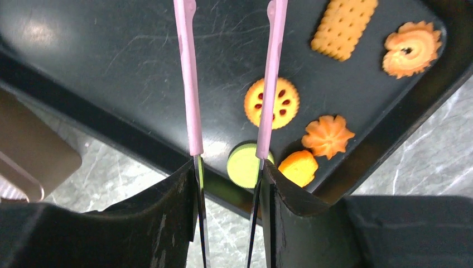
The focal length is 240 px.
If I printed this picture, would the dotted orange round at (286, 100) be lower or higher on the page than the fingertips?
higher

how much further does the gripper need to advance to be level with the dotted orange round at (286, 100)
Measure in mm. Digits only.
72

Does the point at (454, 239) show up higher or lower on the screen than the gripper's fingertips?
lower

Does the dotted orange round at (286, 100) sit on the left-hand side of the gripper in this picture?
no

